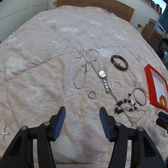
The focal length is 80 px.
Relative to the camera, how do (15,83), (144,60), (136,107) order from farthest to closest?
1. (144,60)
2. (136,107)
3. (15,83)

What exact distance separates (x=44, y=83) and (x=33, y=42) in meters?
0.21

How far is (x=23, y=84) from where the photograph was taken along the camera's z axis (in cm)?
16.9

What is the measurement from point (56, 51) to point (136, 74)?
0.31 m

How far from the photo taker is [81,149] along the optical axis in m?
0.12

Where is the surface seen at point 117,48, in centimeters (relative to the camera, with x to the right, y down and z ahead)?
(16.2, -17.2, 33.6)

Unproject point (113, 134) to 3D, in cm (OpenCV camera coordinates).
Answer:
(2.8, 4.8, 6.1)

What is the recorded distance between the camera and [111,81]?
0.23 m

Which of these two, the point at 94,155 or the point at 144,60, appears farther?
the point at 144,60

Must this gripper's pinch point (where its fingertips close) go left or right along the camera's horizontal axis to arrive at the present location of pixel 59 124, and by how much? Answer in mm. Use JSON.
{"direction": "left", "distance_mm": 26}

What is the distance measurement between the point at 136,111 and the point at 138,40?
0.85m

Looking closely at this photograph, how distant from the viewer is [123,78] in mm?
242

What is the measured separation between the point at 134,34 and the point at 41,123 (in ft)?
3.86

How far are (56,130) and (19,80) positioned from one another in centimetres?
19.3

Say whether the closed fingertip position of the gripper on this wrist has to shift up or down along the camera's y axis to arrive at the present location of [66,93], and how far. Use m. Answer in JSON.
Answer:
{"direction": "up", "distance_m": 0.020}

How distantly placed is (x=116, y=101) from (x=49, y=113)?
0.17 meters

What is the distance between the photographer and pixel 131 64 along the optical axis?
0.30 metres

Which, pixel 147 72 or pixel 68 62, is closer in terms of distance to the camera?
pixel 68 62

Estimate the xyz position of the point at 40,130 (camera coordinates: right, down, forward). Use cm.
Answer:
(-4.2, 4.4, 5.8)

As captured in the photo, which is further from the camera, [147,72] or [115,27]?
[115,27]

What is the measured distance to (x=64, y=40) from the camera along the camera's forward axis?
0.29 m

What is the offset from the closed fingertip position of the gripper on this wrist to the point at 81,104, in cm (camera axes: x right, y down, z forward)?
(-0.3, 0.5, 5.1)

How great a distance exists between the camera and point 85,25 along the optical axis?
440 millimetres

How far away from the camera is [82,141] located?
0.14 meters

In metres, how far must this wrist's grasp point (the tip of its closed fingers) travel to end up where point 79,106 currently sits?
0.05

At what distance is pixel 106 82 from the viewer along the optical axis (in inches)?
8.73

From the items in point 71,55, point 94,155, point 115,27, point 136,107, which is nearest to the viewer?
point 94,155
